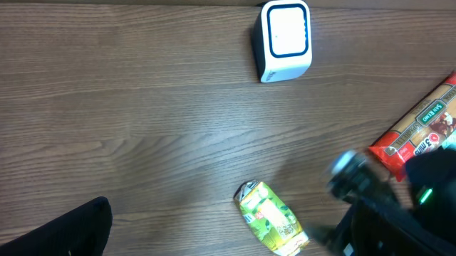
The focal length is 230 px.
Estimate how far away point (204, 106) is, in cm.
42.6
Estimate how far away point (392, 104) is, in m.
0.50
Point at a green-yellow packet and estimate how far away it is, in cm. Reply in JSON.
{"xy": [271, 220], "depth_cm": 35.9}
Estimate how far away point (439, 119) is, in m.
0.46
